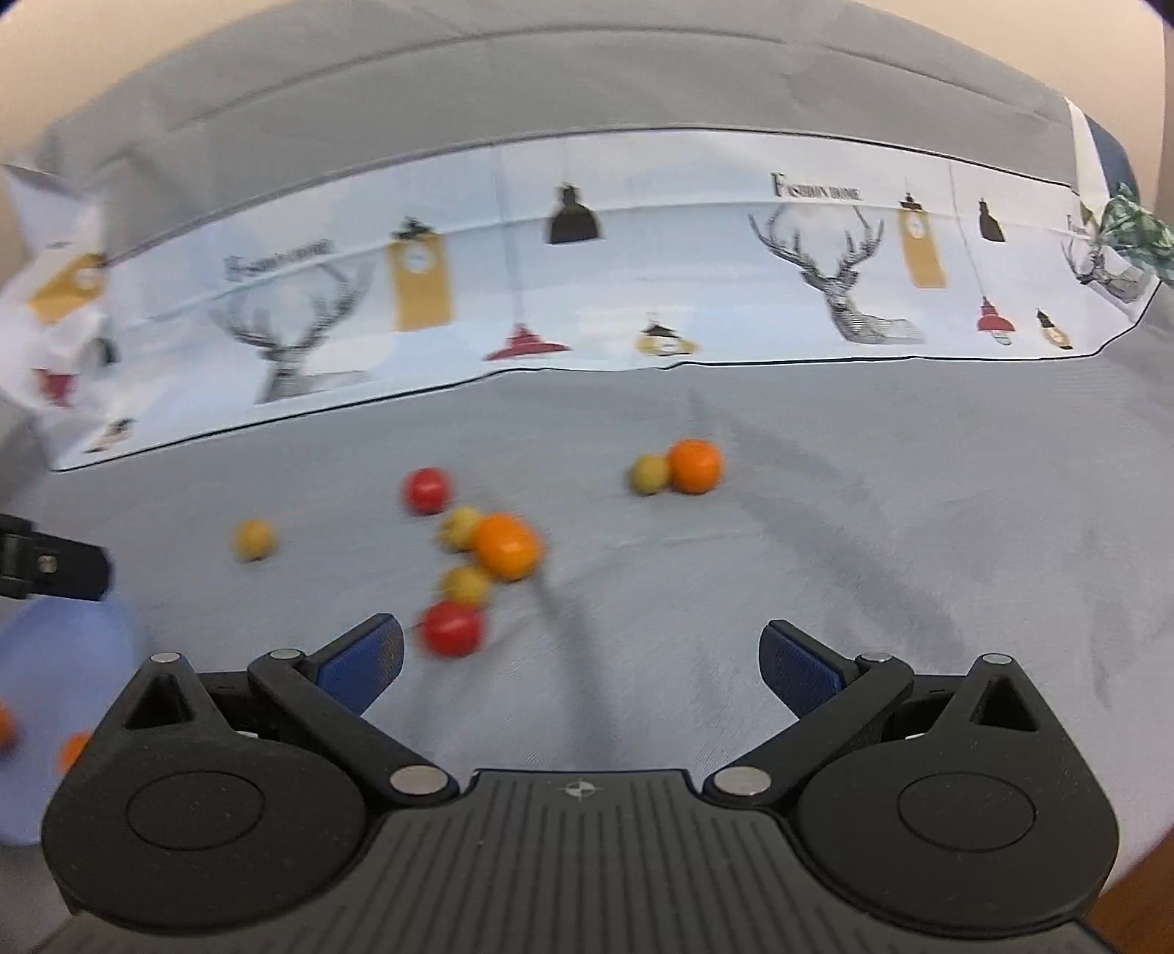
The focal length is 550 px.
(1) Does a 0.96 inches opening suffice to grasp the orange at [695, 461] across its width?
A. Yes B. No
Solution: B
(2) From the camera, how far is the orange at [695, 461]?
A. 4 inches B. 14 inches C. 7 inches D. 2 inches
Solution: B
